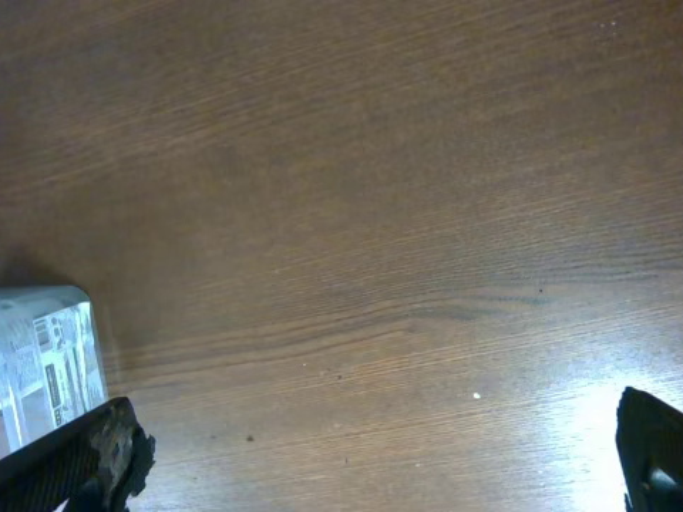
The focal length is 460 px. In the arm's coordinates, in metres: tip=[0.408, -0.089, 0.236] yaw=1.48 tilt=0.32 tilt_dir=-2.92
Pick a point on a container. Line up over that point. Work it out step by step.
Container: pixel (7, 381)
Where the gripper would land: (394, 260)
Gap right in the image ≈ -0.237 m
Gap up in the image ≈ -0.071 m
Image right, in the arm's axes = (cos(yaw), sin(yaw)) = (cos(1.48), sin(1.48)) = (0.091, 0.996)
Image up, in the arm's axes = (-sin(yaw), cos(yaw)) = (-0.996, 0.091)
Move = gap right × image right + gap up × image up = -0.237 × (0.091, 0.996) + (-0.071) × (-0.996, 0.091) = (0.049, -0.243) m
Goal = tip + move = (0.408, -0.089) + (0.049, -0.243) = (0.457, -0.332) m
Distance to move = √(0.049² + (-0.243)²) = 0.248 m
Lined up before the move (within 0.02 m)? 0.248 ≥ 0.02, so no
